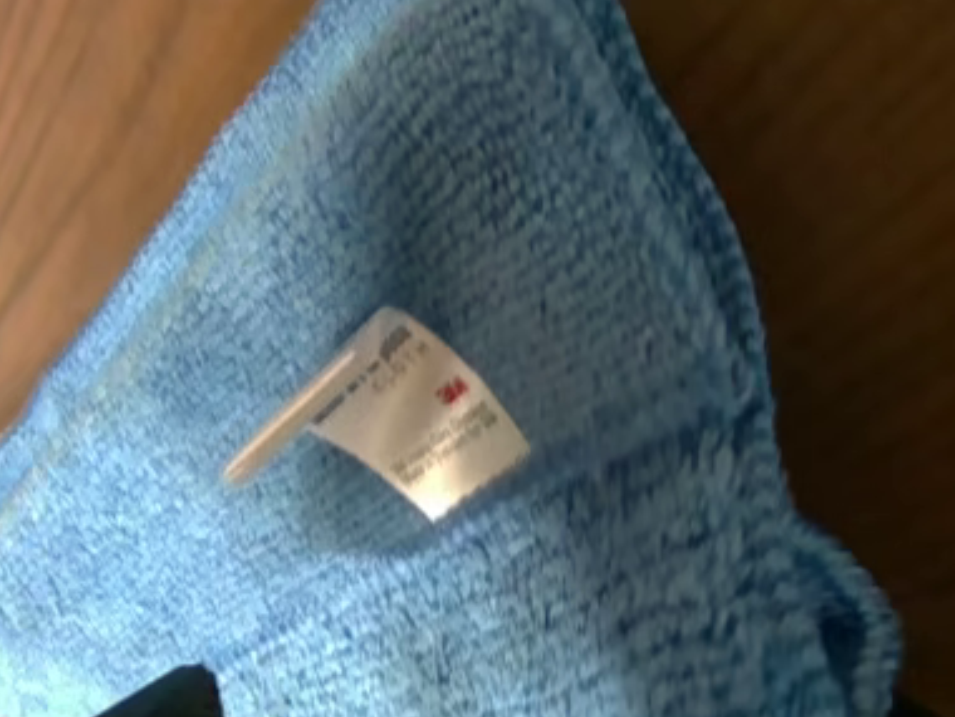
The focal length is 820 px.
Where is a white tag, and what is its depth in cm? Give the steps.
Pixel: (398, 403)
Edge pixels: (309, 384), (442, 514)
Size in pixels = √((442 - 309)² + (514 - 384)²) = 186 px
Actual size ≈ 2.6 cm
Distance from the camera = focal length × actual size / size in pixels = 820 × 2.6 / 186 = 11.5 cm
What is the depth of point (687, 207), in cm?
8.4
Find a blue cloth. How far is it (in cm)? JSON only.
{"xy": [556, 685], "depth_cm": 10.3}
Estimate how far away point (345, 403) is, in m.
0.111
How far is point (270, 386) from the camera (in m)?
0.117
